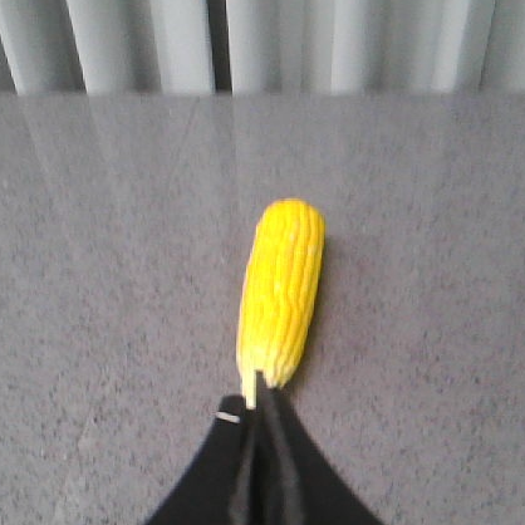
Input: What is the forward (approach-axis) distance from the jaw tips to the corn? A rough figure will do. Tell me briefly.
Output: Around 279 millimeters forward.
Input: Left/right offset of the corn with respect to the end effector? A rough figure will do. Tell me briefly.
Output: Just about 18 millimeters to the right.
